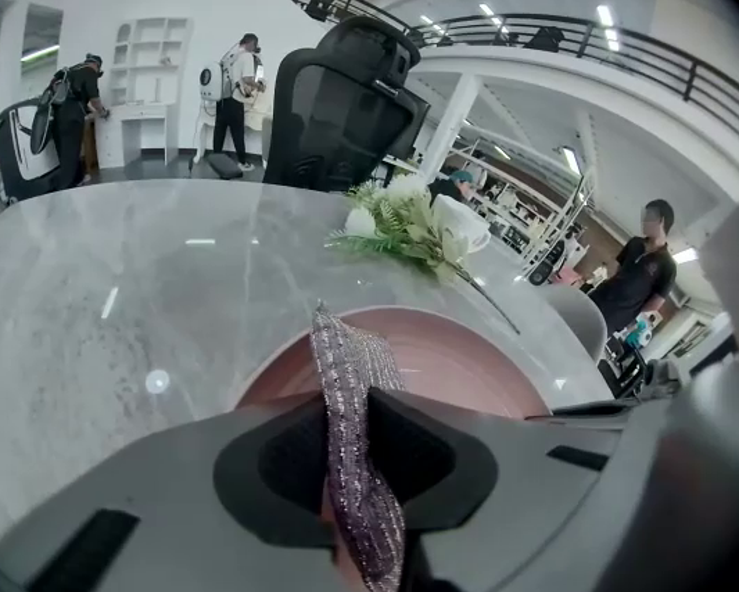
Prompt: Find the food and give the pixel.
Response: Food not found

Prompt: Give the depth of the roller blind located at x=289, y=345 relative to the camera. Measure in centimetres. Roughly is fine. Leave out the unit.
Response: No roller blind in view

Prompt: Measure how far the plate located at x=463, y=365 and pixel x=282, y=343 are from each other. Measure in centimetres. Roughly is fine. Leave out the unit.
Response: 15

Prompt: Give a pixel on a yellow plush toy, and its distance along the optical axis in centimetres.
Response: Not visible

